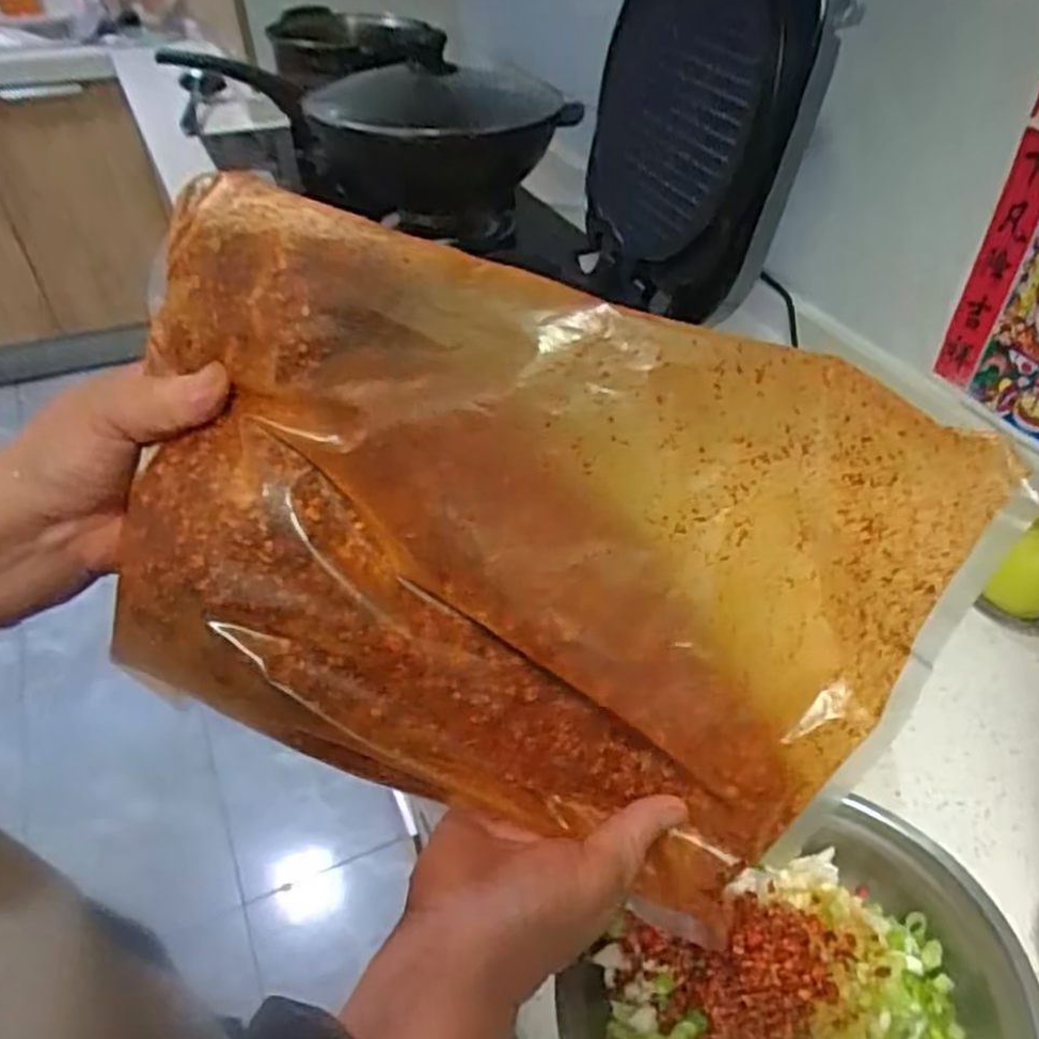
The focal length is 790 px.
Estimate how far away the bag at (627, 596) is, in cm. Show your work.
Edges: (145, 346), (919, 696)
True size ≈ 31.7 cm
Apparent size = sqrt((919 - 145)^2 + (696 - 346)^2) = 849 px
Distance from the camera = focal length * true size / apparent size = 790 * 31.7 / 849 = 29.5 cm
